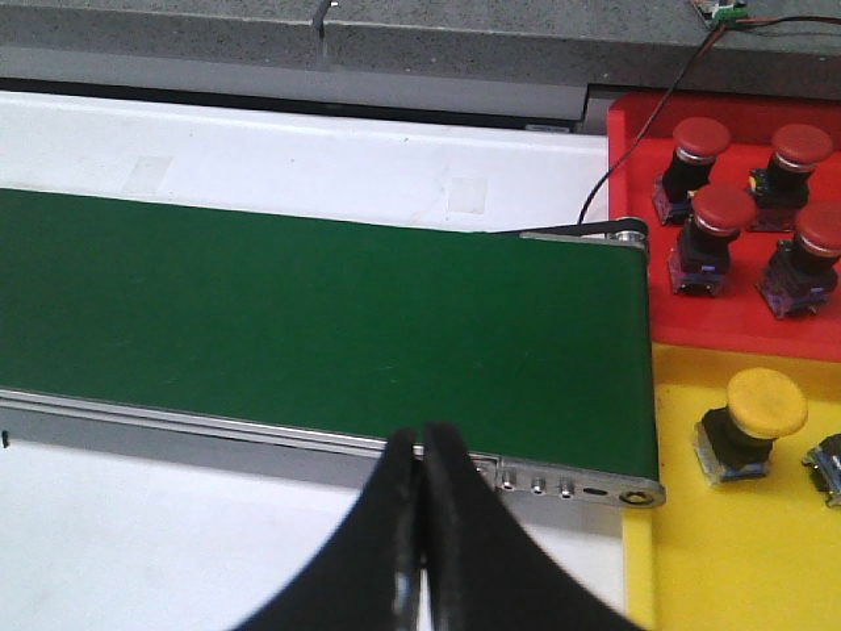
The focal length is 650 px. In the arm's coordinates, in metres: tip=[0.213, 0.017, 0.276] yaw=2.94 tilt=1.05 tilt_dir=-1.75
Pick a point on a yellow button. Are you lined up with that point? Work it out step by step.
Yellow button: pixel (766, 404)
Where the gripper would land if lowered straight down: below the picture
Offset right in the picture ≈ 0.160 m
Offset up in the picture ≈ 0.116 m
Picture right, in the arm's axes = (cos(yaw), sin(yaw)) = (cos(2.94), sin(2.94)) = (-0.980, 0.200)
Picture up, in the arm's axes = (-sin(yaw), cos(yaw)) = (-0.200, -0.980)
Move = offset right × picture right + offset up × picture up = 0.160 × (-0.980, 0.200) + 0.116 × (-0.200, -0.980) = (-0.180, -0.082) m
Goal = tip + move = (0.213, 0.017) + (-0.180, -0.082) = (0.033, -0.065) m
Length of the move = √((-0.180)² + (-0.082)²) = 0.198 m
Lined up (within 0.02 m)? 0.198 ≥ 0.02, so no
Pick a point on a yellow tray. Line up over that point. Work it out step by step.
Yellow tray: pixel (737, 555)
Where the gripper would land if lowered straight down: below the picture
Offset right in the picture ≈ 0.155 m
Offset up in the picture ≈ 0.069 m
Picture right, in the arm's axes = (cos(yaw), sin(yaw)) = (cos(2.94), sin(2.94)) = (-0.980, 0.200)
Picture up, in the arm's axes = (-sin(yaw), cos(yaw)) = (-0.200, -0.980)
Move = offset right × picture right + offset up × picture up = 0.155 × (-0.980, 0.200) + 0.069 × (-0.200, -0.980) = (-0.166, -0.037) m
Goal = tip + move = (0.213, 0.017) + (-0.166, -0.037) = (0.047, -0.020) m
Length of the move = √((-0.166)² + (-0.037)²) = 0.170 m
Lined up before the move (within 0.02 m)? 0.170 ≥ 0.02, so no
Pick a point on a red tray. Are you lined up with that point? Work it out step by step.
Red tray: pixel (733, 321)
Where the gripper would land if lowered straight down: below the picture
Offset right in the picture ≈ 0.198 m
Offset up in the picture ≈ 0.222 m
Picture right, in the arm's axes = (cos(yaw), sin(yaw)) = (cos(2.94), sin(2.94)) = (-0.980, 0.200)
Picture up, in the arm's axes = (-sin(yaw), cos(yaw)) = (-0.200, -0.980)
Move = offset right × picture right + offset up × picture up = 0.198 × (-0.980, 0.200) + 0.222 × (-0.200, -0.980) = (-0.238, -0.178) m
Goal = tip + move = (0.213, 0.017) + (-0.238, -0.178) = (-0.025, -0.161) m
Length of the move = √((-0.238)² + (-0.178)²) = 0.297 m
Lined up (within 0.02 m)? 0.297 ≥ 0.02, so no
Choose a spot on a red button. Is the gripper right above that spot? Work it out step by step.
Red button: pixel (702, 137)
Where the gripper would land if lowered straight down: below the picture
Offset right in the picture ≈ 0.183 m
Offset up in the picture ≈ 0.319 m
Picture right, in the arm's axes = (cos(yaw), sin(yaw)) = (cos(2.94), sin(2.94)) = (-0.980, 0.200)
Picture up, in the arm's axes = (-sin(yaw), cos(yaw)) = (-0.200, -0.980)
Move = offset right × picture right + offset up × picture up = 0.183 × (-0.980, 0.200) + 0.319 × (-0.200, -0.980) = (-0.243, -0.276) m
Goal = tip + move = (0.213, 0.017) + (-0.243, -0.276) = (-0.030, -0.259) m
Length of the move = √((-0.243)² + (-0.276)²) = 0.368 m
Lined up (within 0.02 m)? 0.368 ≥ 0.02, so no
